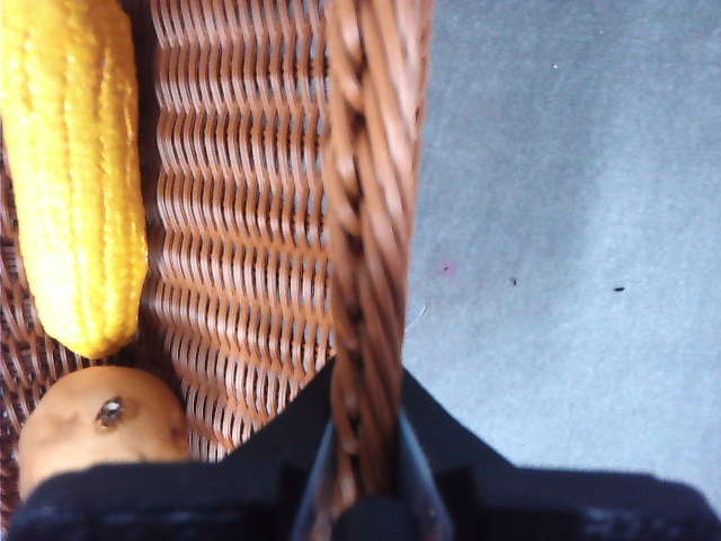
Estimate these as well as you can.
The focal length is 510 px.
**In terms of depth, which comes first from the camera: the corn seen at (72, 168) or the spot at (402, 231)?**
It's the spot at (402, 231).

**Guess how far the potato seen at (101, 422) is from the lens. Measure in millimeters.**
The camera is 182mm from the potato seen at (101, 422).

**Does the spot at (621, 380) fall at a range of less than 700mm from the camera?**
Yes

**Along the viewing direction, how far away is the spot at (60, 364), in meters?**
The camera is 0.225m from the spot at (60, 364).

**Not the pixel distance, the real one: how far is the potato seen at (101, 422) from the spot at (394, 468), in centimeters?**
approx 13.4cm

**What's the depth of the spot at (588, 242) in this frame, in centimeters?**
Close to 27.2cm.

